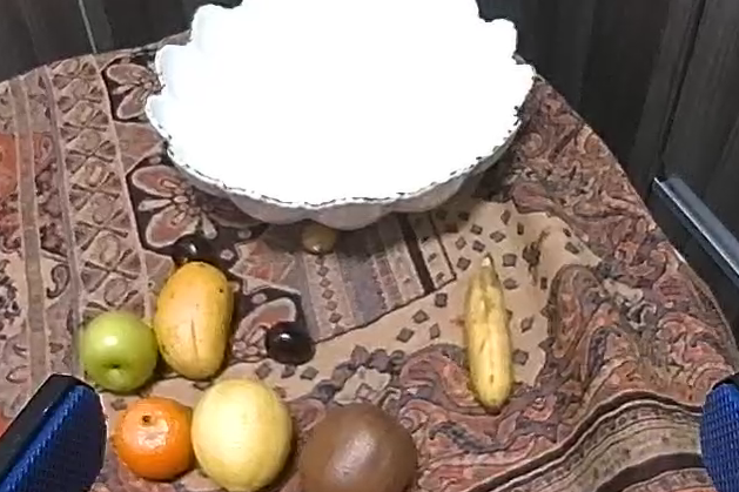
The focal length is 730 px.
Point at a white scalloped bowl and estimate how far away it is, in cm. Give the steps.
Pixel: (342, 103)
Edge pixels: (158, 91), (522, 104)
Size in the image = sqrt((522 - 158)^2 + (104 - 91)^2) = 364 px
Physical size ≈ 27.2 cm
Distance = focal length * physical size / size in the image = 730 * 27.2 / 364 = 54.5 cm
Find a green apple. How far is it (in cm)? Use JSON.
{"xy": [113, 342], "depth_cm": 39.0}
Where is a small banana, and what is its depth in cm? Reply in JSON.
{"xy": [485, 315], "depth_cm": 41.7}
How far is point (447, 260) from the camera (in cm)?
48.1
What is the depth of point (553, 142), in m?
0.555
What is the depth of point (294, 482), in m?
0.371
